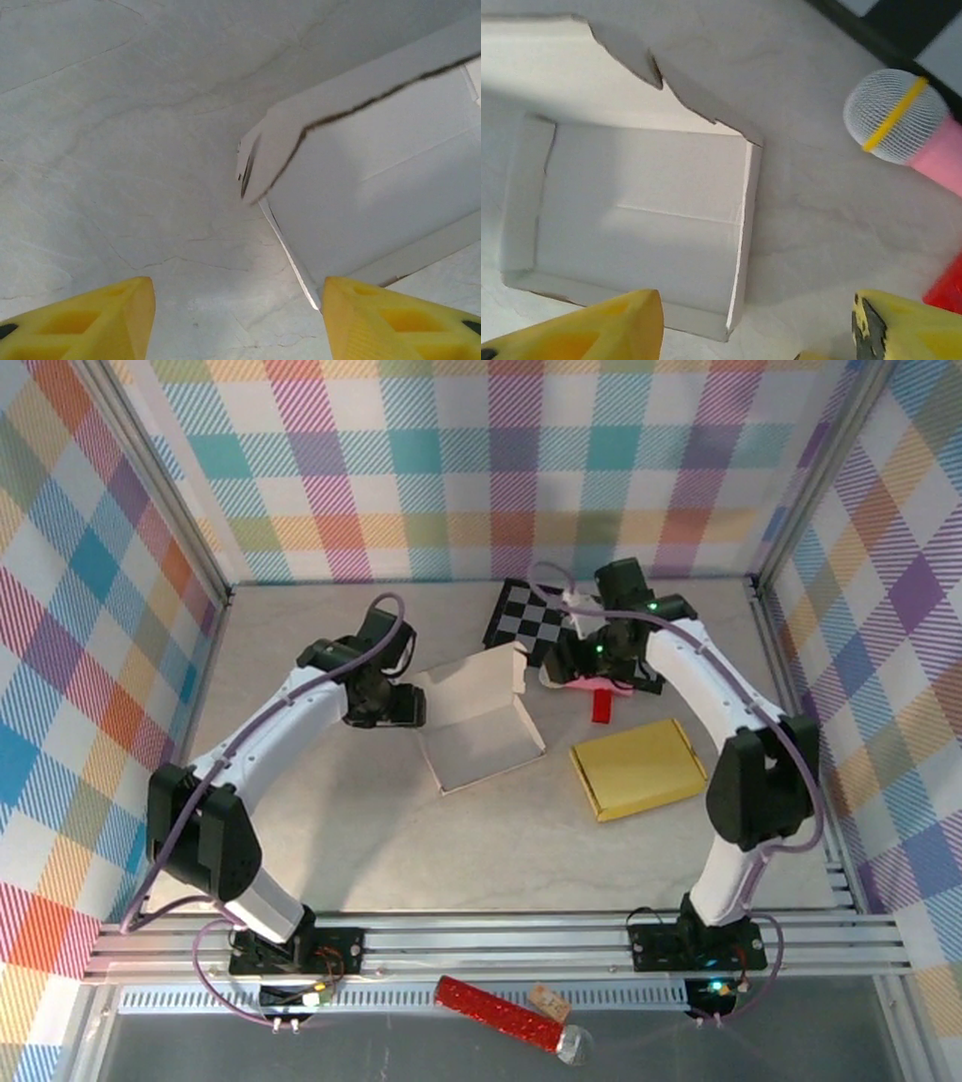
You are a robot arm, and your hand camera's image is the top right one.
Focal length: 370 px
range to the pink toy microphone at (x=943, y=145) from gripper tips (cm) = 15.3
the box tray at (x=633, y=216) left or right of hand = left
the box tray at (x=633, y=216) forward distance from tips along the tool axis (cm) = 17.9
